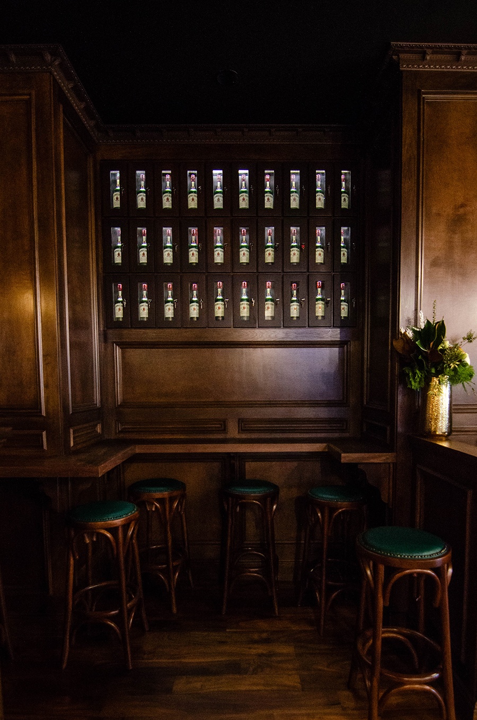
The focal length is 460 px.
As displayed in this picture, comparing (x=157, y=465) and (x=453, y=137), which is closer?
(x=453, y=137)

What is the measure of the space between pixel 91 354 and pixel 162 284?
0.72m

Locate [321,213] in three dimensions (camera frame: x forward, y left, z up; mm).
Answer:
(3365, -606, 1069)

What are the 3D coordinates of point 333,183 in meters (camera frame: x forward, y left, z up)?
(3.37, -0.69, 1.29)

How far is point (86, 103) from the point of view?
3035 millimetres

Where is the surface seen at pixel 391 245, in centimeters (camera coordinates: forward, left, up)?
(283, -94, 71)

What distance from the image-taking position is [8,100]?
2.73 m

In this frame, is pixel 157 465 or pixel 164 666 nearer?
pixel 164 666

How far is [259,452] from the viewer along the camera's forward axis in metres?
3.24

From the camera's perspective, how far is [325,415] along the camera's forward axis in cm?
340

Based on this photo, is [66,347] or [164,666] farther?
[66,347]

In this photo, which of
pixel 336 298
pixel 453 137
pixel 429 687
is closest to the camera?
pixel 429 687

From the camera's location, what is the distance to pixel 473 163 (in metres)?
2.69

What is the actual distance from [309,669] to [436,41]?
3389 mm

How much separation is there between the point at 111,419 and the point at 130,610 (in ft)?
4.46

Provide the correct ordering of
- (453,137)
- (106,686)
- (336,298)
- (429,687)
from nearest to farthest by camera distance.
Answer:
(429,687)
(106,686)
(453,137)
(336,298)

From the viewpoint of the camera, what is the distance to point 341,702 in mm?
2057

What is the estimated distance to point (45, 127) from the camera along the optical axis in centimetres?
271

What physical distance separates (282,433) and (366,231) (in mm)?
1580

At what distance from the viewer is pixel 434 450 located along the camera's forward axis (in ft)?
7.69

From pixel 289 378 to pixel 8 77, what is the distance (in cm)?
260

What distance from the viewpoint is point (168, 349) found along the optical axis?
3424 mm

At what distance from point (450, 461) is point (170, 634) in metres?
1.79
